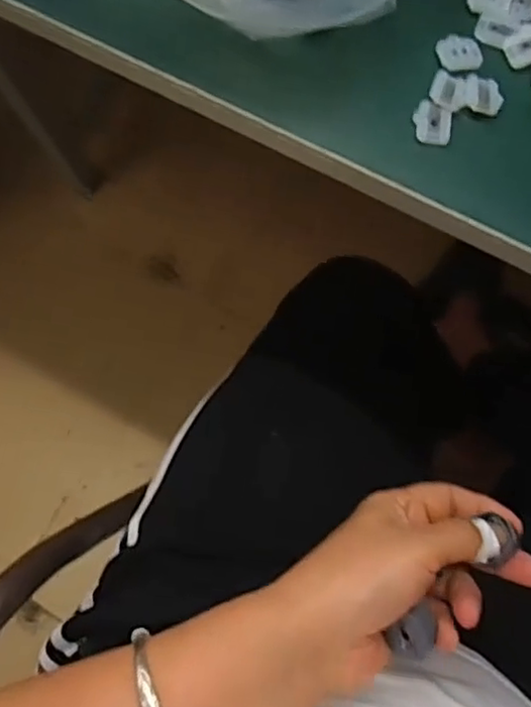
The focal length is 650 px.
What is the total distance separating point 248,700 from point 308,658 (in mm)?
31

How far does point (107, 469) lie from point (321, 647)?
0.79m

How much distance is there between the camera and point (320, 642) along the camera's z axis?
0.31 m

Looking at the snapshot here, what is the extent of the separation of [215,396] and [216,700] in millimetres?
285

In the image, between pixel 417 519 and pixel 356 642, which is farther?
pixel 417 519

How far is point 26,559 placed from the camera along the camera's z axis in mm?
439

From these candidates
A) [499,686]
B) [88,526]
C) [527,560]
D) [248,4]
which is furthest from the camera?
[88,526]

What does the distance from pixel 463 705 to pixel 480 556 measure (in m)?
0.09

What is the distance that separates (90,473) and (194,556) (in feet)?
1.84

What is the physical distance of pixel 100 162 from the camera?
110.8 cm

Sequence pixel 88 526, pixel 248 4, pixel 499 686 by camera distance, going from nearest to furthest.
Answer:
pixel 248 4
pixel 499 686
pixel 88 526

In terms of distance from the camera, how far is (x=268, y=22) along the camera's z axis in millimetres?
305

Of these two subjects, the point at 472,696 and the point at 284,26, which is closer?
the point at 284,26

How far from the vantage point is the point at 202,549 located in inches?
21.09

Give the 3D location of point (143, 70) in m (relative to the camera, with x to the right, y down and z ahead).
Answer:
(-0.061, -0.144, 0.325)

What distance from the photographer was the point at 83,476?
1.05 m

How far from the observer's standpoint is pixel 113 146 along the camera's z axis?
1100mm

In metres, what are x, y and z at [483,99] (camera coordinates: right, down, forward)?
(0.104, -0.122, 0.297)

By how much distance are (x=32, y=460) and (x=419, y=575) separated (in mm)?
864

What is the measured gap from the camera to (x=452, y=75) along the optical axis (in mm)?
307

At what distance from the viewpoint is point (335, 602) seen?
1.011 feet

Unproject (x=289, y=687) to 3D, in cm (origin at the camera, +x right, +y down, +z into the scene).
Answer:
(1.2, 15.0, 30.8)

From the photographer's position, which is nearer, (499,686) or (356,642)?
(356,642)
